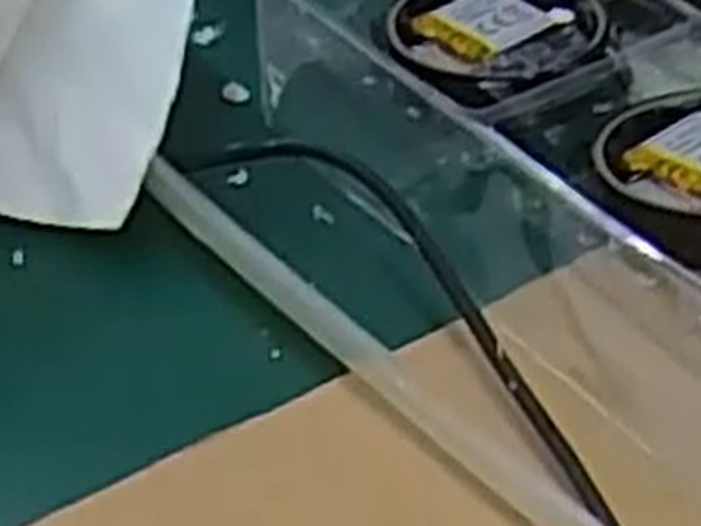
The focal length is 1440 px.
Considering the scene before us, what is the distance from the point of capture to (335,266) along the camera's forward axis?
268 mm

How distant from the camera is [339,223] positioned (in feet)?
0.890

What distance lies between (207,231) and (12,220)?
42 millimetres

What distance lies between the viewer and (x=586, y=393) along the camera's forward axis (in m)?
0.225

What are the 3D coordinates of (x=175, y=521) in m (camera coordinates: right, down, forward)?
(-0.025, 0.037, 0.210)

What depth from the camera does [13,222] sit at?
271mm

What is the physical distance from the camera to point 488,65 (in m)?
0.293

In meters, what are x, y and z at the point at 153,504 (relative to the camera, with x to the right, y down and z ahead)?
(-0.029, 0.036, 0.214)

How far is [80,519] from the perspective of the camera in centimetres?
21.4

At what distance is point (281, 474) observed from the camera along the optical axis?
214mm

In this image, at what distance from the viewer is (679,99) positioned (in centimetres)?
27.0

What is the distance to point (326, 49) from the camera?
30.4 cm

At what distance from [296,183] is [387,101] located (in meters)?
0.031

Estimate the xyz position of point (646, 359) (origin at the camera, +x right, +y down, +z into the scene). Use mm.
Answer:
(47, 15, 228)
